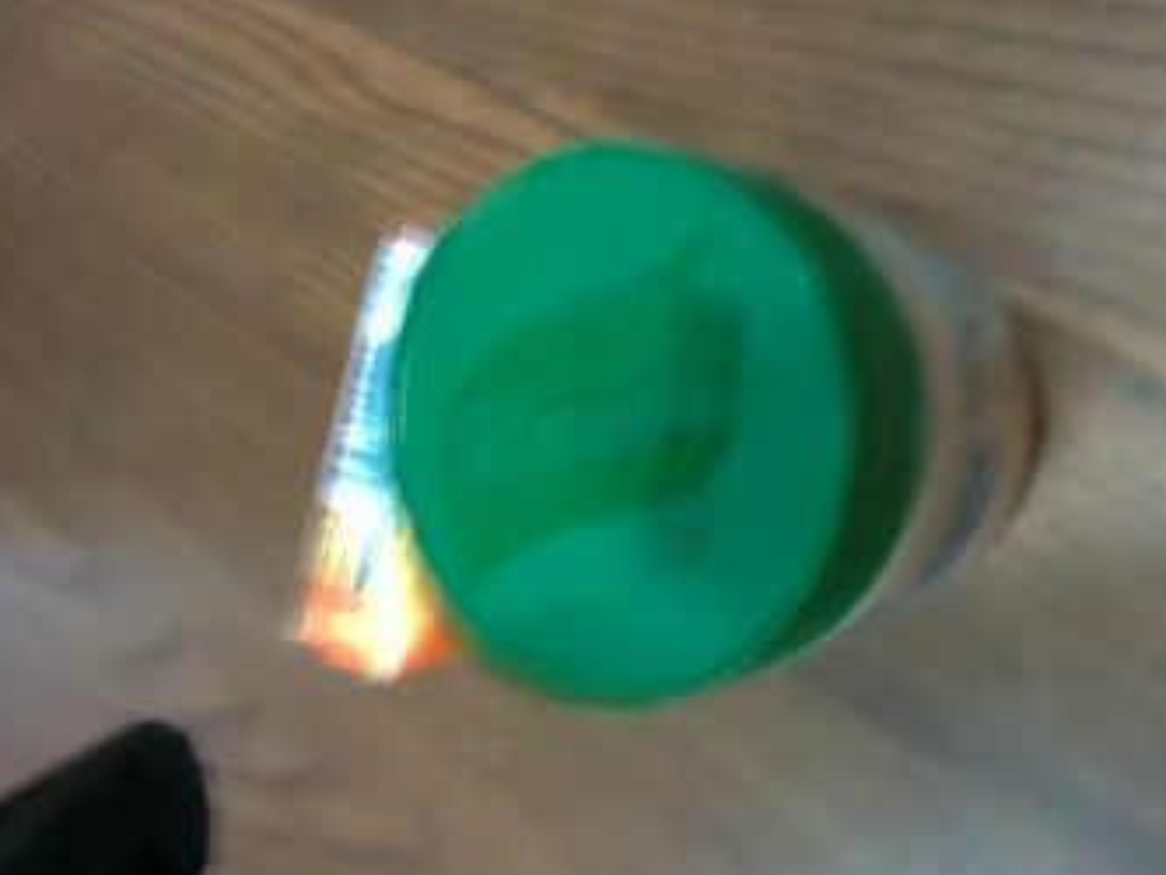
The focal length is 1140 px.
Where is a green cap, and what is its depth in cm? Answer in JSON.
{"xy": [660, 358], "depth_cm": 12.5}
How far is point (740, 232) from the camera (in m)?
0.121
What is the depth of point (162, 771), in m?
0.087
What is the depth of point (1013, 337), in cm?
18.8
